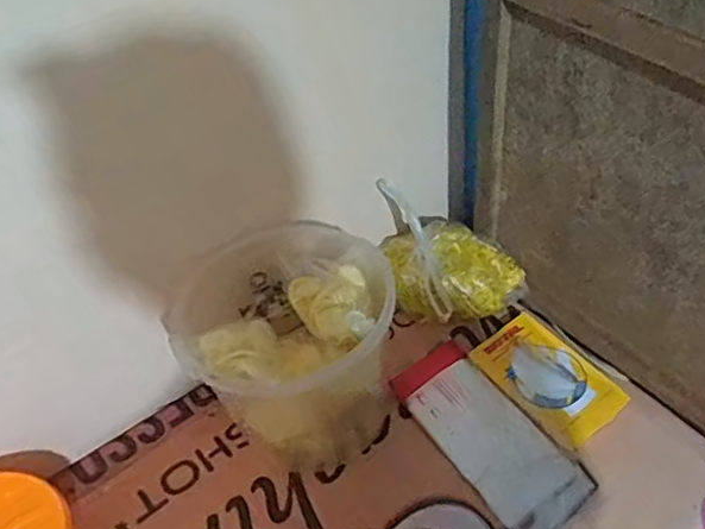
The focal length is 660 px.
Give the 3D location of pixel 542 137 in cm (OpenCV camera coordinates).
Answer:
(24.6, -16.4, 83.0)

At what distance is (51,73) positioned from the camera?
0.682m

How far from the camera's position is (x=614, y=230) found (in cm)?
80.5

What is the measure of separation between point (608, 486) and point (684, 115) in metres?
0.471

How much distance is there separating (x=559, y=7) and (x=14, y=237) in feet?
2.087

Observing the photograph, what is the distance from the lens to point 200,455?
92.9 centimetres

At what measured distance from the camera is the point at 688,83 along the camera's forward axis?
605 millimetres

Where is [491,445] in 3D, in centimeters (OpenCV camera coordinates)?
(18.4, 23.8, 85.6)

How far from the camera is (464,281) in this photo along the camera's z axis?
0.957 meters

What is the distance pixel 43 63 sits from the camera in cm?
67.4

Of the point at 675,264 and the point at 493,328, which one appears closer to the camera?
the point at 675,264

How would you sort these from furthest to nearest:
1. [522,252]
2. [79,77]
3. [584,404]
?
[522,252], [584,404], [79,77]

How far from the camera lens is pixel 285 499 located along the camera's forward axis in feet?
2.838

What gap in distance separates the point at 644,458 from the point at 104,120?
29.90 inches

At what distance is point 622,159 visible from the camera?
0.733m

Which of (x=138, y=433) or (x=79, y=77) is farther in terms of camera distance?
(x=138, y=433)

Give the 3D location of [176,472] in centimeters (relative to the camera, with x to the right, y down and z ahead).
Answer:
(-22.4, 27.3, 91.9)

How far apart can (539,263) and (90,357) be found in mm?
604

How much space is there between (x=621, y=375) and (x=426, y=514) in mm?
335

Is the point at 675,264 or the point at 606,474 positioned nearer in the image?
the point at 675,264

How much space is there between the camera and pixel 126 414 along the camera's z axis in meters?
0.937

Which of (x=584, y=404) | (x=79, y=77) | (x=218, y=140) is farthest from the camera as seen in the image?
(x=584, y=404)
